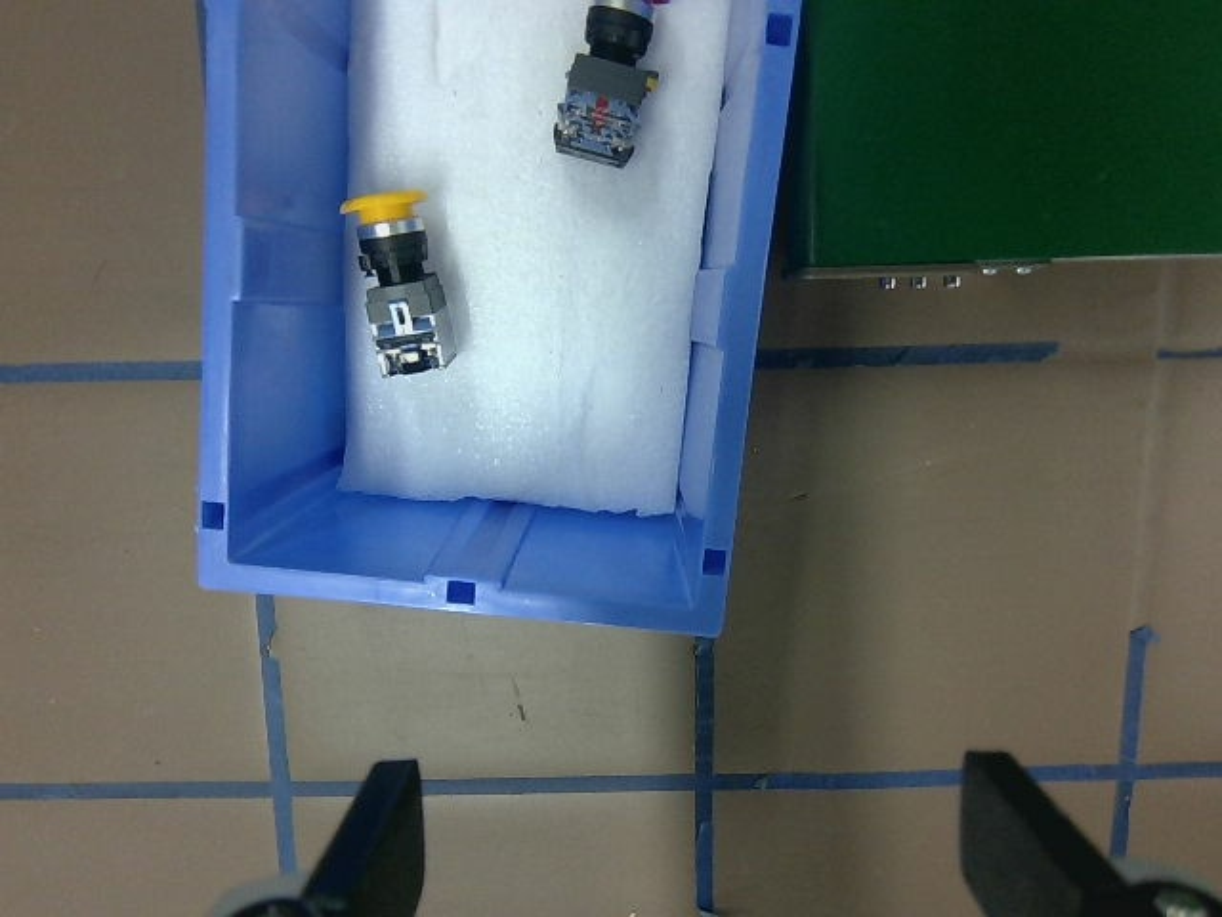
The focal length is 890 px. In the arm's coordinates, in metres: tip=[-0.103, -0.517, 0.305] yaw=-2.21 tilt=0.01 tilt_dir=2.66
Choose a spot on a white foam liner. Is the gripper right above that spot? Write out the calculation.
White foam liner: at (535, 383)
Where the gripper would land: (644, 508)
Gap right in the picture ≈ -0.052 m
Gap up in the picture ≈ 0.063 m
Picture right, in the arm's axes = (cos(yaw), sin(yaw)) = (cos(-2.21), sin(-2.21)) = (-0.597, -0.803)
Picture up, in the arm's axes = (-sin(yaw), cos(yaw)) = (0.803, -0.597)
Move = gap right · picture right + gap up · picture up = -0.052 · (-0.597, -0.803) + 0.063 · (0.803, -0.597) = (0.082, 0.004) m
Goal = tip + move = (-0.103, -0.517) + (0.082, 0.004) = (-0.021, -0.513) m
Length of the move = √(0.082² + 0.004²) = 0.082 m
Lined up (within 0.02 m)? 0.082 ≥ 0.02, so no
